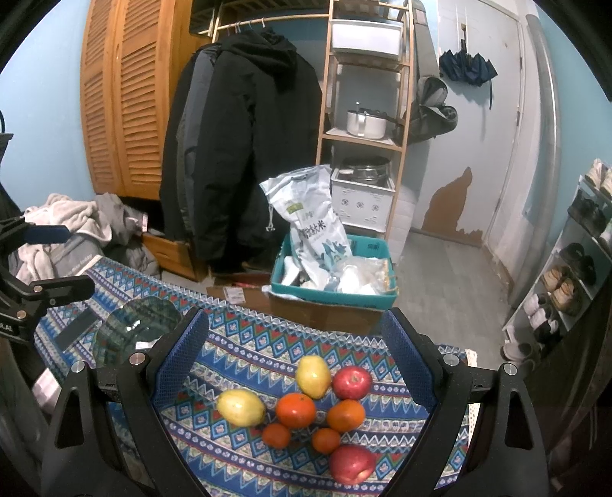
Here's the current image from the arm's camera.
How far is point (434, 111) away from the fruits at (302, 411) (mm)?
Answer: About 874 millimetres
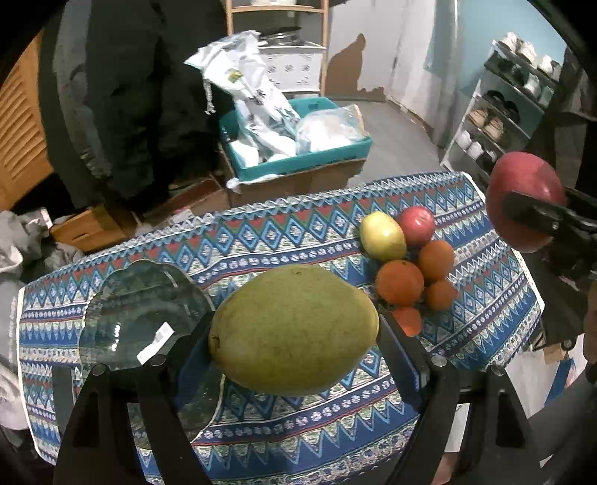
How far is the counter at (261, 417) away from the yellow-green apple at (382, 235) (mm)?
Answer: About 273 millimetres
